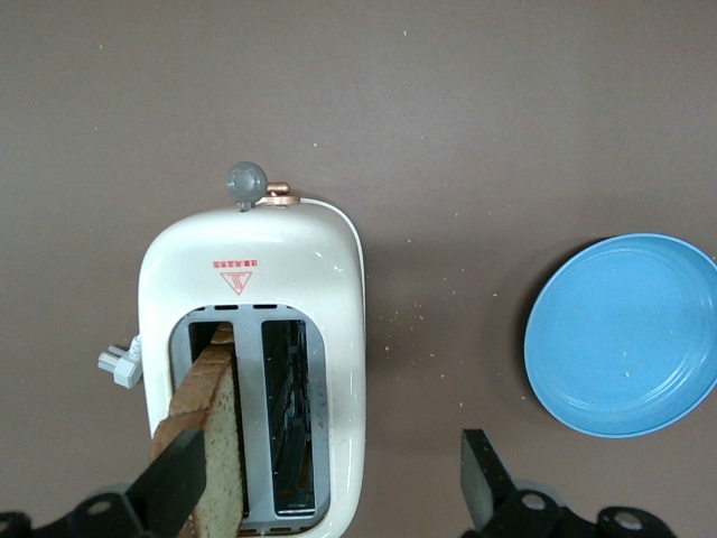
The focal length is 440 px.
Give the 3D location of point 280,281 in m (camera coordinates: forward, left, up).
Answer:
(0.239, 0.045, -0.004)

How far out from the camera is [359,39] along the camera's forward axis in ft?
1.20

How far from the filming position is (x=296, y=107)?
37.4 cm

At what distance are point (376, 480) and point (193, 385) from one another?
0.959 feet

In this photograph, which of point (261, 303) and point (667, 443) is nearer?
point (261, 303)

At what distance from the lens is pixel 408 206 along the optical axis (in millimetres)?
393

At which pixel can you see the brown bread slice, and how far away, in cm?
(214, 443), 21.6 cm

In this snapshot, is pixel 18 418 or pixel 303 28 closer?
pixel 303 28

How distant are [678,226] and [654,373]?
144 mm

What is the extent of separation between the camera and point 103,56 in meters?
0.36

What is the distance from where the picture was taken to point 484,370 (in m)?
0.43

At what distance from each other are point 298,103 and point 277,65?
0.04 meters

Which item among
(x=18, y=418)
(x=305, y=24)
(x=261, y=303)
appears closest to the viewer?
(x=261, y=303)

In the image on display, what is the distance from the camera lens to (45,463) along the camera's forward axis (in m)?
0.43

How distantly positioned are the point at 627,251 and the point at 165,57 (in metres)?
0.44

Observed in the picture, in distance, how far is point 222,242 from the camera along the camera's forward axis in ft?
0.77

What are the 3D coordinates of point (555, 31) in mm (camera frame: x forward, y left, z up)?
(367, -164, 206)

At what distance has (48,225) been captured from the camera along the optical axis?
0.39 m
